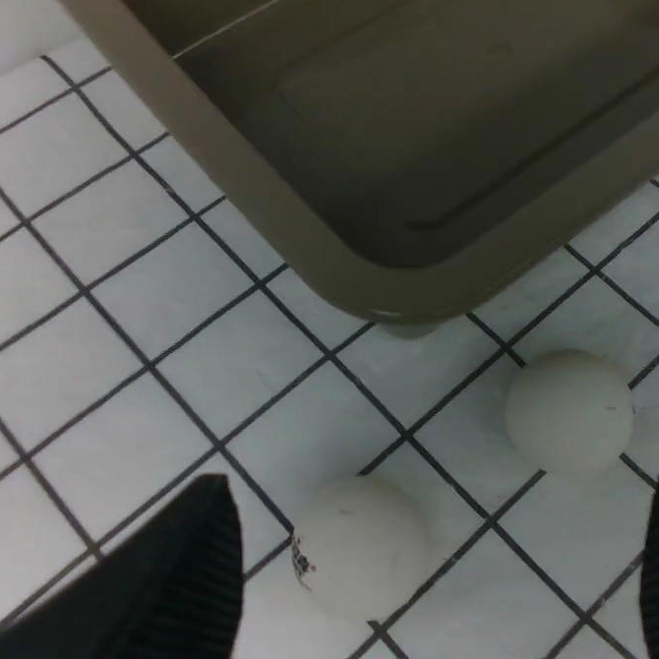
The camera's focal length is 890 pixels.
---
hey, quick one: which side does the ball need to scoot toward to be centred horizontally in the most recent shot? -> left
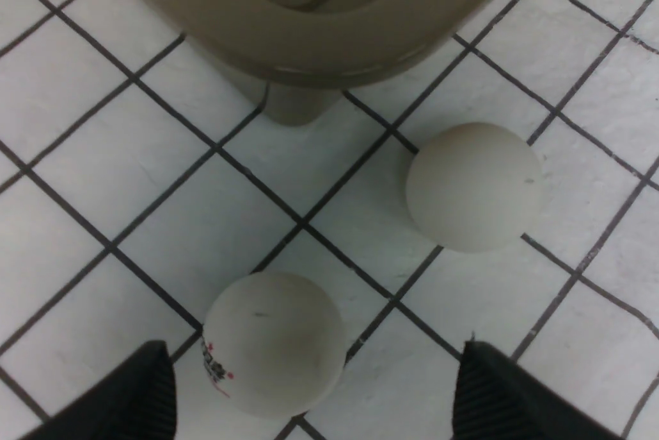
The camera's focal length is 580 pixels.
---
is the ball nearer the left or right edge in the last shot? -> right
